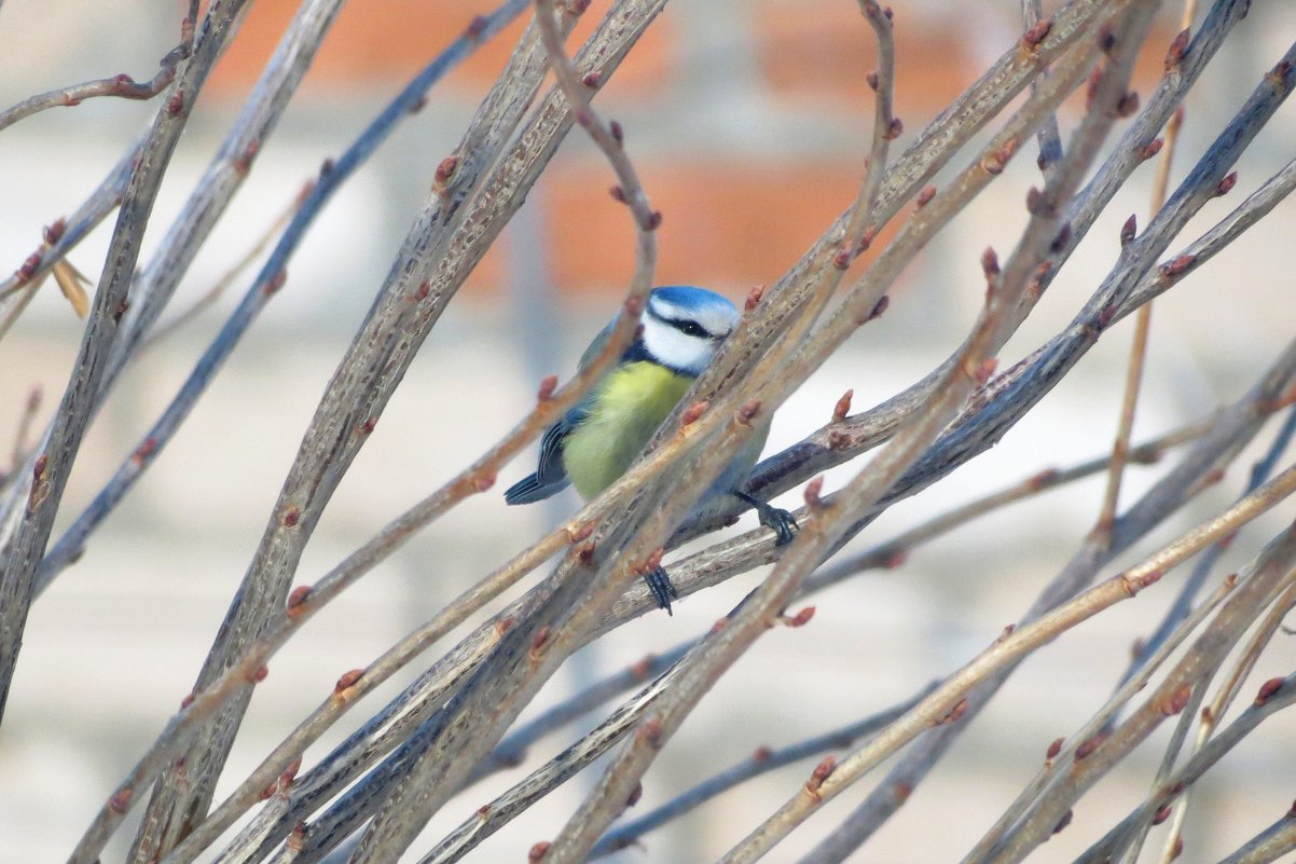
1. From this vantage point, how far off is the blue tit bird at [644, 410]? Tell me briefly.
The depth is 60.6 cm.
